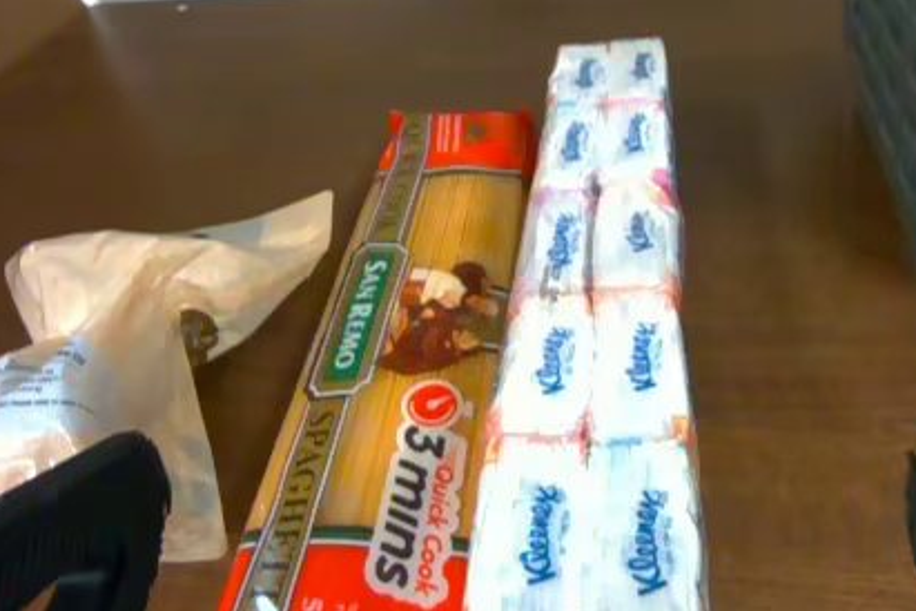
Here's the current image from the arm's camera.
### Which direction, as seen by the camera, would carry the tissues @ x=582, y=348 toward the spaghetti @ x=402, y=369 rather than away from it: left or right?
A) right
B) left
B

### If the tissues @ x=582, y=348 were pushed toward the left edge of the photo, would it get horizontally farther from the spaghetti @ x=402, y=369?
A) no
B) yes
A

